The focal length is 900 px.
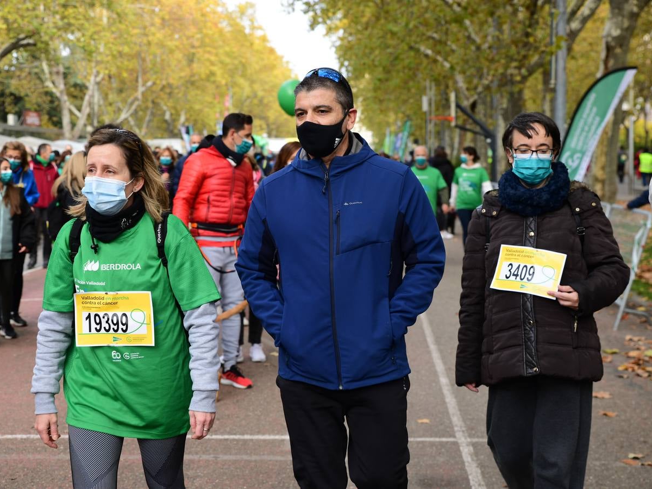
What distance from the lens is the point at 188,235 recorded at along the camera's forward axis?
343 cm

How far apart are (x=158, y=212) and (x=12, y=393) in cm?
432

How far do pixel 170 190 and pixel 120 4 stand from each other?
75.3ft

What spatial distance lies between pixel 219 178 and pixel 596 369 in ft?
13.6

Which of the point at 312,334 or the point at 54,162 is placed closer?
the point at 312,334

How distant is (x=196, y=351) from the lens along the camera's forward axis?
3.30m

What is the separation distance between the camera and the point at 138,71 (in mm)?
55237

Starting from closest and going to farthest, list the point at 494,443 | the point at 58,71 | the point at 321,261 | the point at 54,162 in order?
the point at 321,261 → the point at 494,443 → the point at 54,162 → the point at 58,71

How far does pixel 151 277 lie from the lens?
3313 millimetres

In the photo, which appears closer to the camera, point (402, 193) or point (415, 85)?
point (402, 193)

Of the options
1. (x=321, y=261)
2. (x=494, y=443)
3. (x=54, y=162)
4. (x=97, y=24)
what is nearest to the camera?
(x=321, y=261)

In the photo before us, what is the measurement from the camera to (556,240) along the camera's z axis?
148 inches

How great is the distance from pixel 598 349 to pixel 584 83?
5782cm

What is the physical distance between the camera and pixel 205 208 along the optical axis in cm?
716

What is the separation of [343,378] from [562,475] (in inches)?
42.4

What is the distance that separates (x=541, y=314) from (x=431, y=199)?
10.9m

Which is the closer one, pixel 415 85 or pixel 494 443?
pixel 494 443

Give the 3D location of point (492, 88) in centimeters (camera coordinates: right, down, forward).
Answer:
(472, -443, 2551)

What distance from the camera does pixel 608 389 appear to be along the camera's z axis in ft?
24.0

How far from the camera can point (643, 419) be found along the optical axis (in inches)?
252

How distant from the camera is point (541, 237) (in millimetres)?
3782

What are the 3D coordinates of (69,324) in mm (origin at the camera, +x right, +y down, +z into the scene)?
(-982, 305, 3427)

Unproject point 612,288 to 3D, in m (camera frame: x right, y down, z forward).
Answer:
(1.16, 0.18, 3.66)
